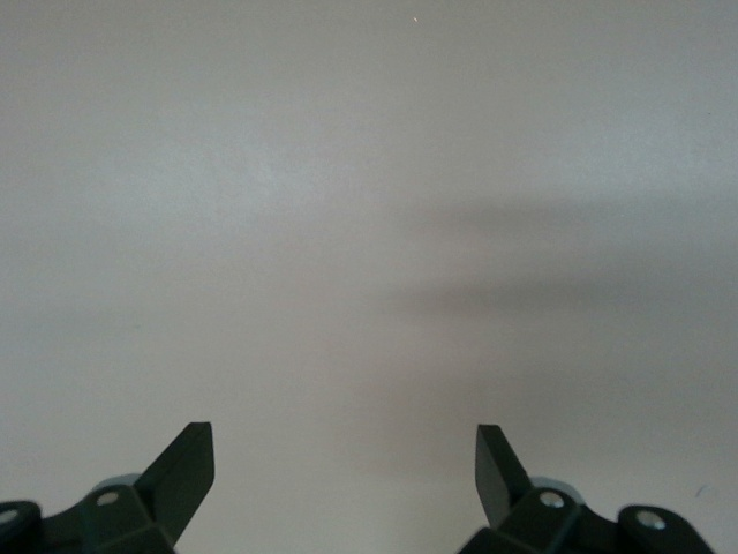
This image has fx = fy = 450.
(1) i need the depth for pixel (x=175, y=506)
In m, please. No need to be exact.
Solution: 0.12 metres.
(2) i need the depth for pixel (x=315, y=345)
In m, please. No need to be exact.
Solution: 0.55 metres.
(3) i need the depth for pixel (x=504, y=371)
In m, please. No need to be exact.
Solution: 0.55 metres.
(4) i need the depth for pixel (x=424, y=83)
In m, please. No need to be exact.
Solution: 0.48 metres.
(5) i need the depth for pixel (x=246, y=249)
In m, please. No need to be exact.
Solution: 0.53 metres.
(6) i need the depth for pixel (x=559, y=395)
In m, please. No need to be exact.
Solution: 0.55 metres.
